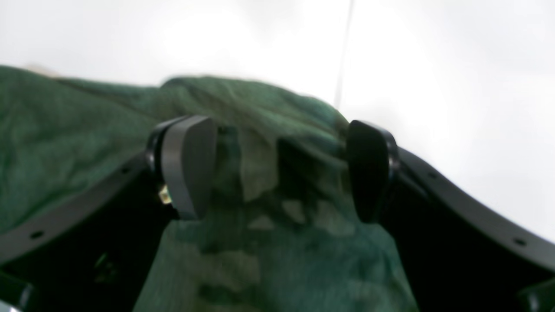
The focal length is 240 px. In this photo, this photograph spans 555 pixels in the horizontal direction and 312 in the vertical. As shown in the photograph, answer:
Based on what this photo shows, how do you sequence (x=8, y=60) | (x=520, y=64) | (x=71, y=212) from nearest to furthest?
(x=71, y=212) < (x=520, y=64) < (x=8, y=60)

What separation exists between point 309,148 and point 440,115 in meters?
0.089

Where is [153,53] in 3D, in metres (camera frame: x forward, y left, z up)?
(0.165, 0.087, 0.072)

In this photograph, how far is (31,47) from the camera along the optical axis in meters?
0.177

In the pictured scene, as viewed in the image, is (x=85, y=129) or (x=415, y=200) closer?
(x=415, y=200)

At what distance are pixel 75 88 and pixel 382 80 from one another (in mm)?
198

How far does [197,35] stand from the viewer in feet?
0.521

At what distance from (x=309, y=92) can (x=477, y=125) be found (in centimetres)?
10.5

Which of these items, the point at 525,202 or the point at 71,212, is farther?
the point at 525,202

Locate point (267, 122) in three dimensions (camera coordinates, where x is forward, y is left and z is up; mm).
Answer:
(134, 6, 19)

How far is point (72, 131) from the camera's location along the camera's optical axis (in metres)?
0.151

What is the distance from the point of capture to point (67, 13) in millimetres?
169

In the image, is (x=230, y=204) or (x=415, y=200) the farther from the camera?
(x=230, y=204)

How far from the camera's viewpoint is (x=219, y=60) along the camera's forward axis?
0.159 meters

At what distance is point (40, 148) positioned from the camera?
0.506ft

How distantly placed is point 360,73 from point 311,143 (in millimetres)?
60

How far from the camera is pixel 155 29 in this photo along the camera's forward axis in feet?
0.532

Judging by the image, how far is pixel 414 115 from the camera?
14.9cm

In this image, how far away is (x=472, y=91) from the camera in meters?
0.143

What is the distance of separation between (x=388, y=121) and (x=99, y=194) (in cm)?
15.2

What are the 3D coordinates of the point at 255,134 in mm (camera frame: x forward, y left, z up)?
(136, 13, 12)

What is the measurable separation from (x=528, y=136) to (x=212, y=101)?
19.3 centimetres

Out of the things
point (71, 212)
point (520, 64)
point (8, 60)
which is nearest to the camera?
point (71, 212)
